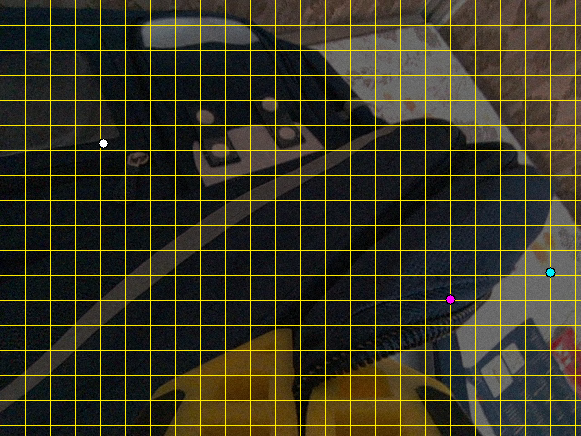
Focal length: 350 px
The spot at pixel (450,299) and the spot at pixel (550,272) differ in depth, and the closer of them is the spot at pixel (450,299).
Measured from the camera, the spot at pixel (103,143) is 25.9 centimeters away.
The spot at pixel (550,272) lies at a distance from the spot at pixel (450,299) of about 53.9 centimeters.
